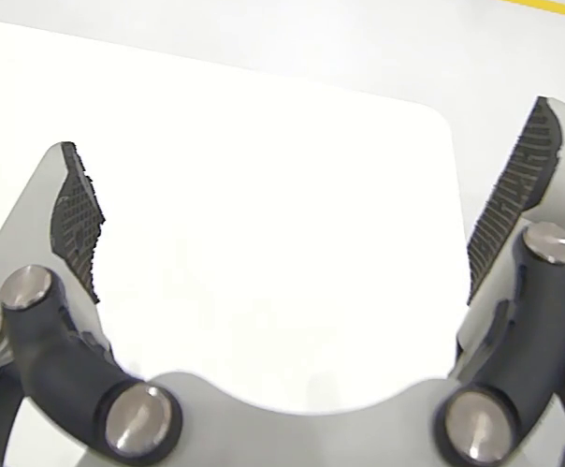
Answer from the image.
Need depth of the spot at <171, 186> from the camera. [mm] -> 361 mm
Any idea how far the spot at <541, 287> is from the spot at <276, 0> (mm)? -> 1672 mm
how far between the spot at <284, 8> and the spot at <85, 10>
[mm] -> 669 mm
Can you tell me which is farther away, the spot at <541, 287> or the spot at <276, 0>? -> The spot at <276, 0>
